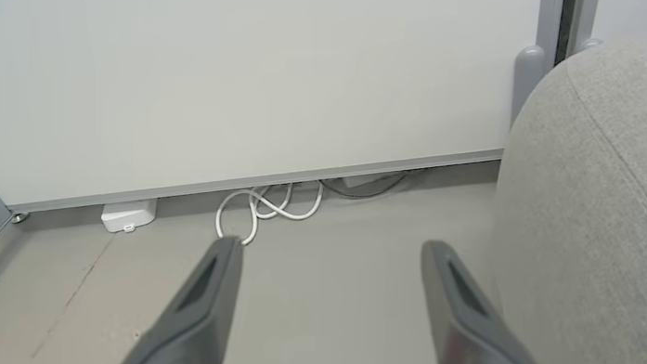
Prompt: Which has the lower depth value, pixel (592, 200) or pixel (400, 292)?
Response: pixel (592, 200)

Prompt: Estimate how far from the lens pixel (371, 180) is.
Response: 83.9 cm

Prompt: Could you figure out which of pixel (488, 220) and pixel (505, 2) is farther away?
Response: pixel (488, 220)

Prompt: How far from the camera would you say pixel (284, 309) is?
Response: 63.9 cm

